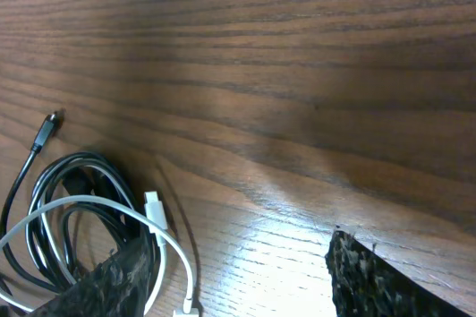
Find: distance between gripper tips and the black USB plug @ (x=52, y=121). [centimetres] Roughly 18.3 cm.
